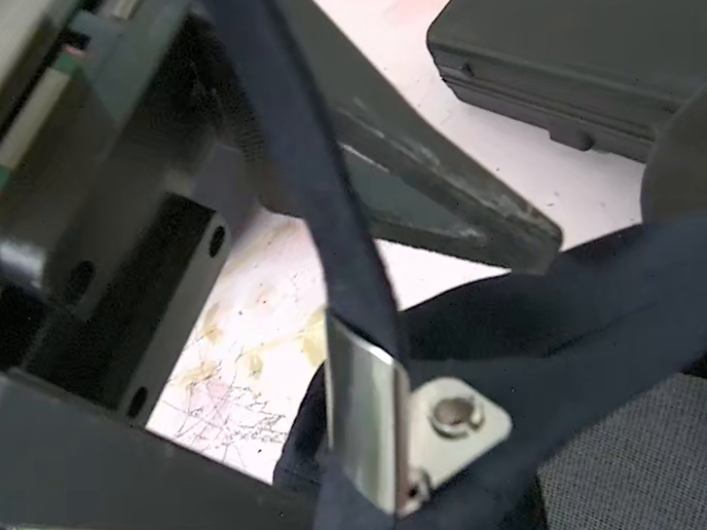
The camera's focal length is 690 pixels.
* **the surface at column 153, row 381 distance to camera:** 15.5 cm
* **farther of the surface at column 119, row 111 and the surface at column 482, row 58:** the surface at column 482, row 58
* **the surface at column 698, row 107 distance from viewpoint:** 29.5 cm
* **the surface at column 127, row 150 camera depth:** 11.8 cm
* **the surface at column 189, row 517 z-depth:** 10.5 cm
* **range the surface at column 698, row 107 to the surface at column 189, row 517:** 27.1 cm
